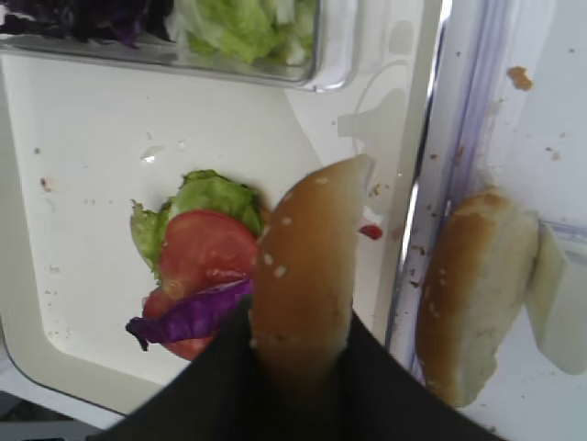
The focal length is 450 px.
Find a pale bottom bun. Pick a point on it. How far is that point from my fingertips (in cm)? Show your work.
Where the fingertips would meet: at (295, 330), depth ~ 11.9 cm
Pale bottom bun: at (304, 280), depth ~ 8.8 cm
Forward = object depth - fingertip depth = 8.8 - 11.9 = -3.1 cm
Right of the fingertips ~ 0.2 cm
Down from the fingertips ~ -1.9 cm
Total distance = sqrt(forward**2 + right**2 + down**2) = sqrt((-3.1)**2 + 0.2**2 + (-1.9)**2) = 3.6 cm
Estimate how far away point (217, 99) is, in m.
0.23
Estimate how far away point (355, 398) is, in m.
0.07
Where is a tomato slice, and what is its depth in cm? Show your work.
Location: (208, 252)
Edges: (173, 217), (204, 289)
Size in pixels = sqrt((204 - 173)**2 + (289 - 217)**2) = 78 px
Actual size ~ 3.9 cm
Depth = focal length * actual size / size in pixels = 450 * 3.9 / 78 = 22.5 cm
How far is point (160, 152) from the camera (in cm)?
24.7
